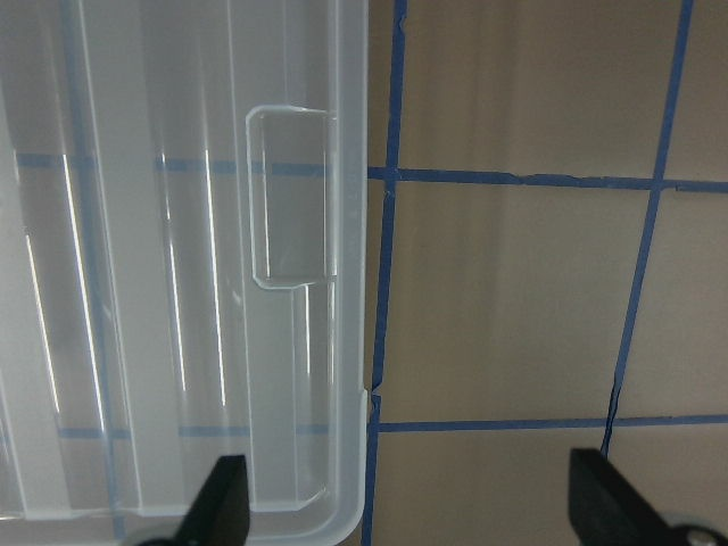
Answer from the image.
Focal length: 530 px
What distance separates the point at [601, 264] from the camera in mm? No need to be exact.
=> 483
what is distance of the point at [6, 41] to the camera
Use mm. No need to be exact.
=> 378
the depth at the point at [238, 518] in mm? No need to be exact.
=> 134
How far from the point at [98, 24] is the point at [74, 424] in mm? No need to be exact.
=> 334
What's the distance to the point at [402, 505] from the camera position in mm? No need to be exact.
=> 537
